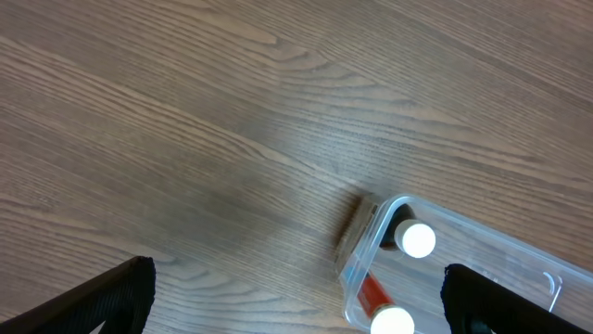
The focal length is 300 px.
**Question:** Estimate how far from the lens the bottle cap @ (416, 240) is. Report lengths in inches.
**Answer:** 10.1in.

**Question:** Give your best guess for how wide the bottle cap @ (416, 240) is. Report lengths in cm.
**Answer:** Best guess: 3.5cm.

